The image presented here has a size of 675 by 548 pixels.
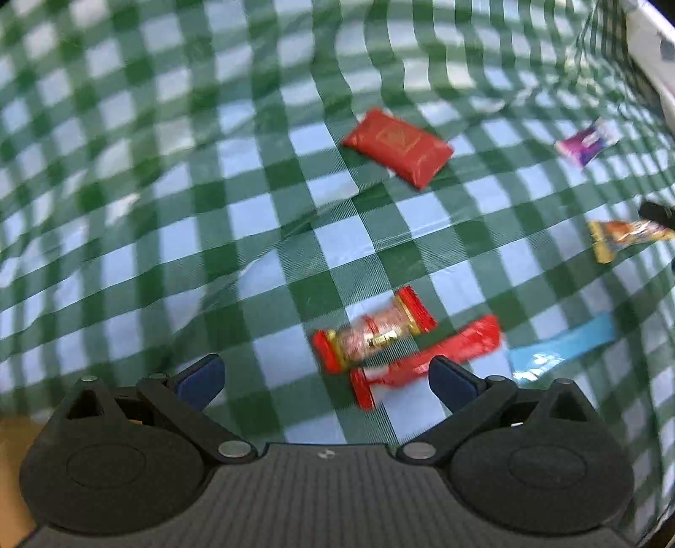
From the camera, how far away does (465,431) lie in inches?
2.50

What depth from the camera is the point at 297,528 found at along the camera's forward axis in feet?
0.125

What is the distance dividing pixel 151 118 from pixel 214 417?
9.30 inches

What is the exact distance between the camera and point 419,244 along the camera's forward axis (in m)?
0.195

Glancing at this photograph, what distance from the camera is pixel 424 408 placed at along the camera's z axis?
6.35 inches

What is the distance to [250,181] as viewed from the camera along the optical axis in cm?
21.5

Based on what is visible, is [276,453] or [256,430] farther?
[256,430]

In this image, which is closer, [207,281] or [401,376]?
[401,376]

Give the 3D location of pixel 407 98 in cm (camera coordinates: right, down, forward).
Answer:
(7.1, -16.4, 24.1)

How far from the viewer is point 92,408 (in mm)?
71

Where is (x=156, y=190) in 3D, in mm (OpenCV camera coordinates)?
(-135, -71, 213)

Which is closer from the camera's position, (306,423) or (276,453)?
(276,453)

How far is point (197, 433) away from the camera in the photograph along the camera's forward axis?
0.206 ft

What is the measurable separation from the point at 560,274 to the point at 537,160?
0.357ft

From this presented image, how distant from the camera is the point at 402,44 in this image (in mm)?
234

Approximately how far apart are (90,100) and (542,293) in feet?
1.310

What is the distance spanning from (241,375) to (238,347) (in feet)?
0.056

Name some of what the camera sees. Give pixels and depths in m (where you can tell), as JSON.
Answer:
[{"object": "light blue bar", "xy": [559, 348], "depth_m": 0.167}, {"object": "purple stick", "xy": [587, 141]}, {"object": "yellow bar", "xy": [625, 236]}, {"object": "cardboard box", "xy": [11, 485]}, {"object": "green-and-white checked cloth", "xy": [169, 211], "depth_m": 0.208}, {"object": "red-and-gold candy", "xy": [373, 331], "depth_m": 0.176}]
